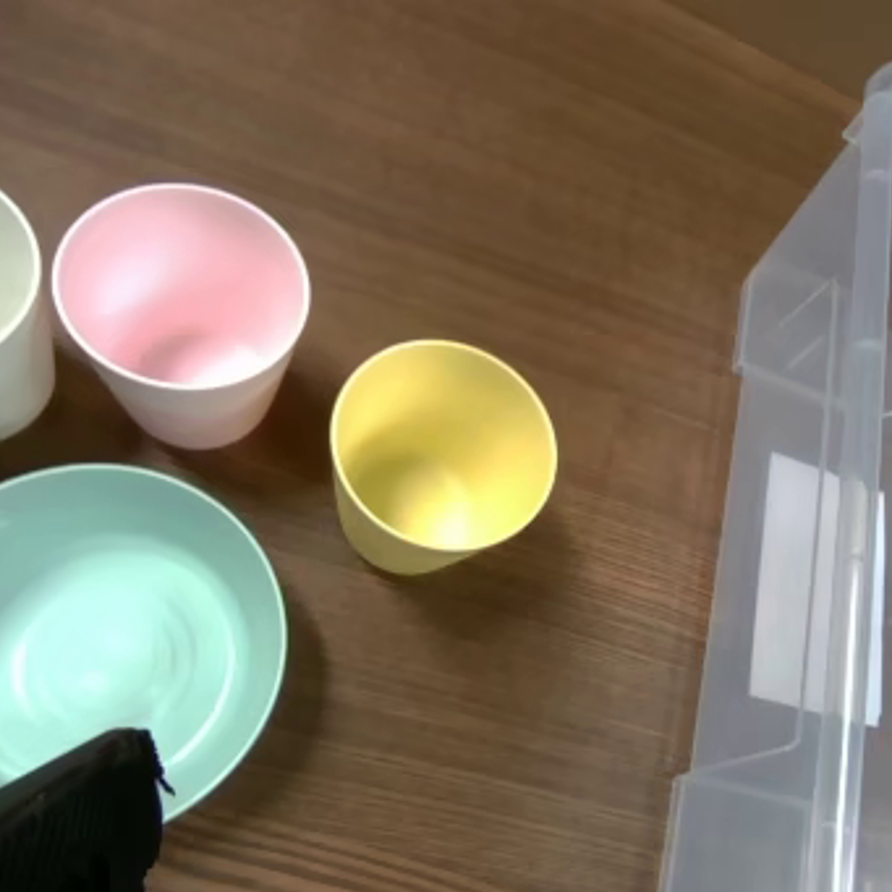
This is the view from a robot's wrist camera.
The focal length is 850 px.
The pink cup near [179, 265] sits 0.283 meters from the gripper's fingertips.
The yellow cup near [446, 448] sits 0.269 meters from the gripper's fingertips.
